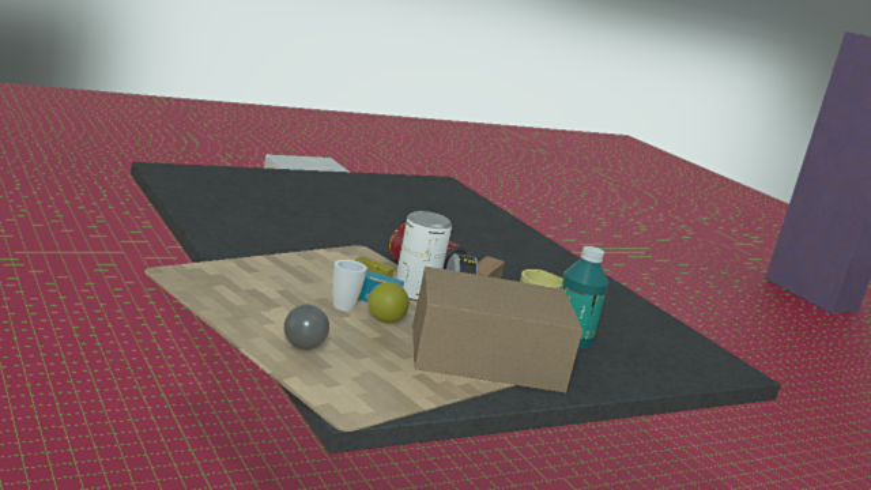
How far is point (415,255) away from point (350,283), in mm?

124 millimetres

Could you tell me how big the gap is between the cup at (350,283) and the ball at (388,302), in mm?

17 millimetres

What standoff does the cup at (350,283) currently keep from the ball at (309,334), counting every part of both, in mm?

107 millimetres

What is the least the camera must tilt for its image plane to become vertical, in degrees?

18°

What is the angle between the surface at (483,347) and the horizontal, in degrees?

90°

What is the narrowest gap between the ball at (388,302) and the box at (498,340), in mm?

10 millimetres

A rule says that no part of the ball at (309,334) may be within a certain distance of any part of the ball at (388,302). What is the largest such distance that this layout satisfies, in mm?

103 millimetres

